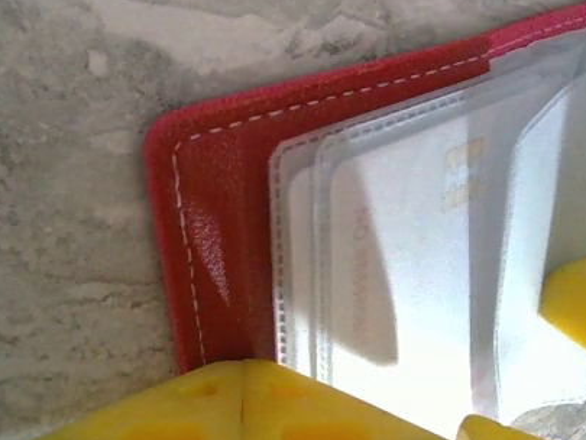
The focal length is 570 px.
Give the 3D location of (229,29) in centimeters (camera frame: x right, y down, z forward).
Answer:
(-0.8, -2.4, 7.1)

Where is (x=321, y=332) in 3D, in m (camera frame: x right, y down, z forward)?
(0.005, 0.019, 0.098)

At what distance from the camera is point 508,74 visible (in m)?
0.102

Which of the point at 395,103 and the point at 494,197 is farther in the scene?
the point at 494,197

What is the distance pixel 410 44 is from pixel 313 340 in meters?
0.051

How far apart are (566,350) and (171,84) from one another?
5.57 inches

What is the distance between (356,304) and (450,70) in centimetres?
4.2

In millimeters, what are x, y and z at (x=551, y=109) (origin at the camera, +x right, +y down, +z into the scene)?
(49, -21, 112)

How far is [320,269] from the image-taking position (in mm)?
92

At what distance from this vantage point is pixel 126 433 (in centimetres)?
6.8

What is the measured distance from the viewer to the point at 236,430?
0.225 feet

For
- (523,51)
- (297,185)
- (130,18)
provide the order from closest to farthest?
(130,18) → (297,185) → (523,51)

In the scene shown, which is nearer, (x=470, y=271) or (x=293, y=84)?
(x=293, y=84)

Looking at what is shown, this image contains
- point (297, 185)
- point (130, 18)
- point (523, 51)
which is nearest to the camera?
point (130, 18)

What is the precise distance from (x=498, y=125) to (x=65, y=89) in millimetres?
75

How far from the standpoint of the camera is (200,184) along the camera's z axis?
0.245 ft

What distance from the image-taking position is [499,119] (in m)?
0.104

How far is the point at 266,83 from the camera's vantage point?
77 millimetres

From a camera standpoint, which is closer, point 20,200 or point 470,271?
point 20,200

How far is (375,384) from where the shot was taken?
0.374ft

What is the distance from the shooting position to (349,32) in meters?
0.082

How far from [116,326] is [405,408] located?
71mm

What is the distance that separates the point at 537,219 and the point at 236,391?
3.11 inches
